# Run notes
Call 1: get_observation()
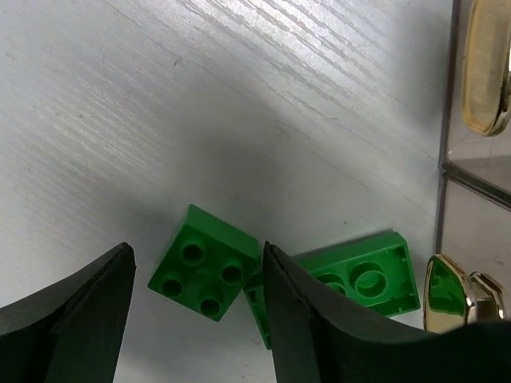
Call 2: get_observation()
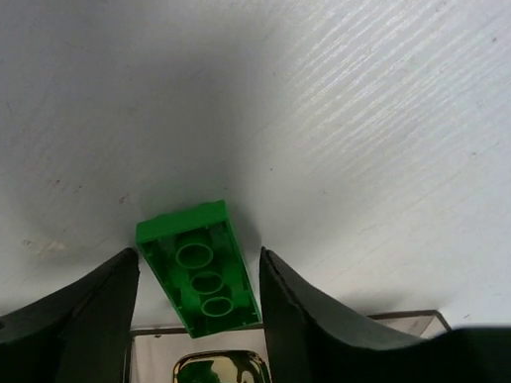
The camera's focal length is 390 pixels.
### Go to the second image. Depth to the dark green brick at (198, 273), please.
142 millimetres

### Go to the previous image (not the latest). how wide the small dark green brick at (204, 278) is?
32 millimetres

